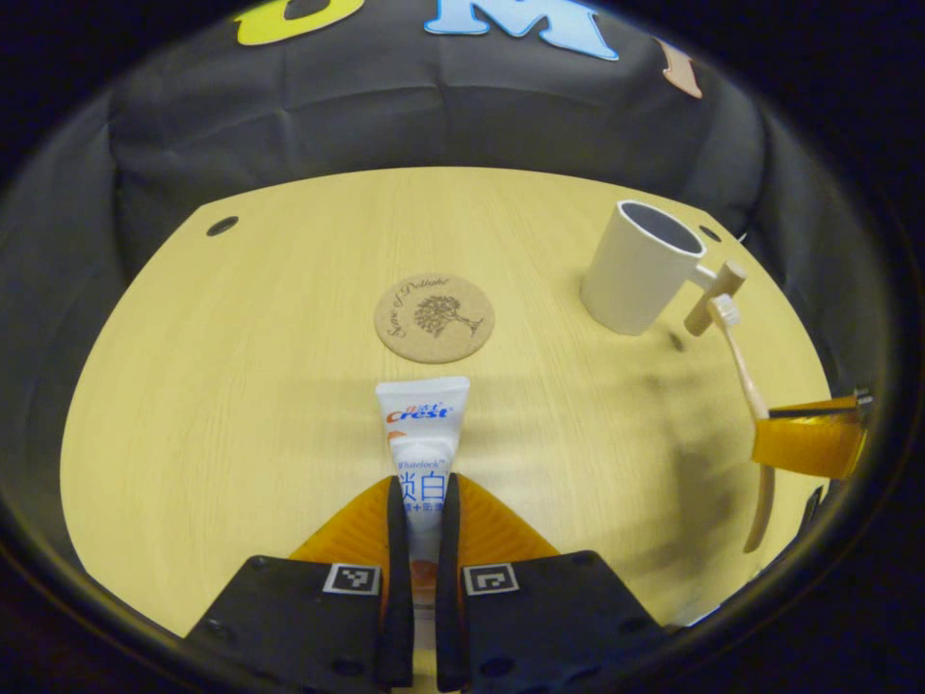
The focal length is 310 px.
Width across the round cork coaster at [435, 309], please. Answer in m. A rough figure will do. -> about 0.10 metres
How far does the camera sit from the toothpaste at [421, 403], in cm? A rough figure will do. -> about 16 centimetres
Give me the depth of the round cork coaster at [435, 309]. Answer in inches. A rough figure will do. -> about 10 inches
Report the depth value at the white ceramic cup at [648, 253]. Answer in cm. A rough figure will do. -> about 17 centimetres
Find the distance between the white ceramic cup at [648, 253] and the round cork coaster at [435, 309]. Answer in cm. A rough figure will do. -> about 18 centimetres
